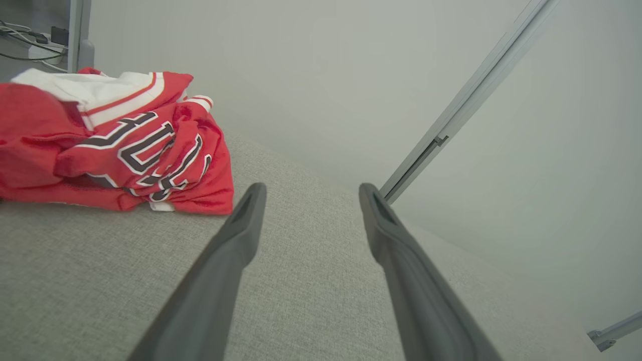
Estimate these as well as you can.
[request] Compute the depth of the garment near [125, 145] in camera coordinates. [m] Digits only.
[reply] 0.184
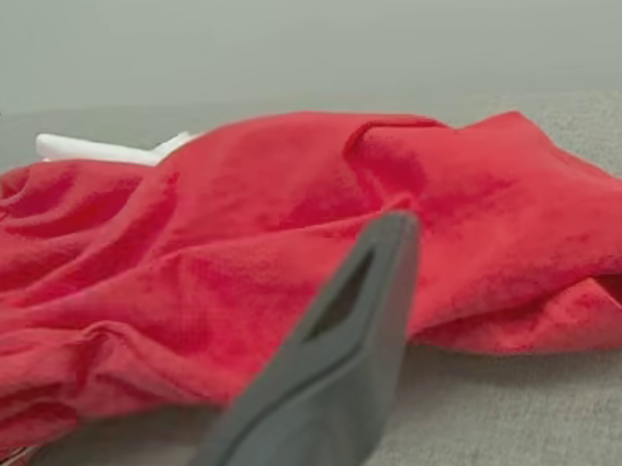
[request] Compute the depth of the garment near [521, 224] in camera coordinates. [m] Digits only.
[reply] 0.214
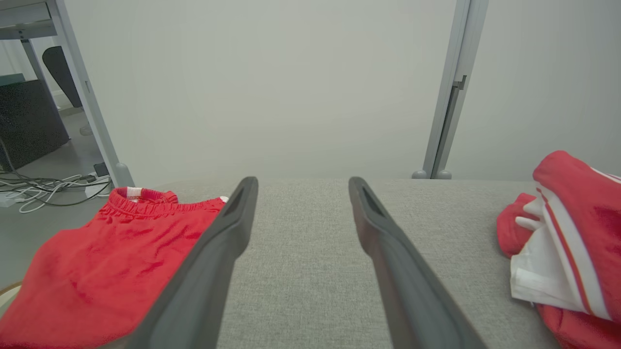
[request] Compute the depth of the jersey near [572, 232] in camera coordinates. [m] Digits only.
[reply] 0.170
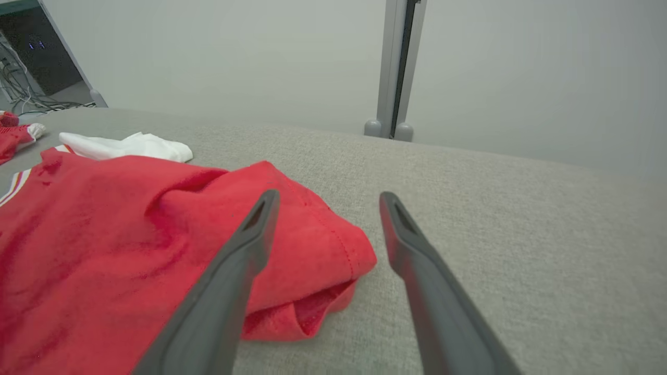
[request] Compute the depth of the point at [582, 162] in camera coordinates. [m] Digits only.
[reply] 0.481
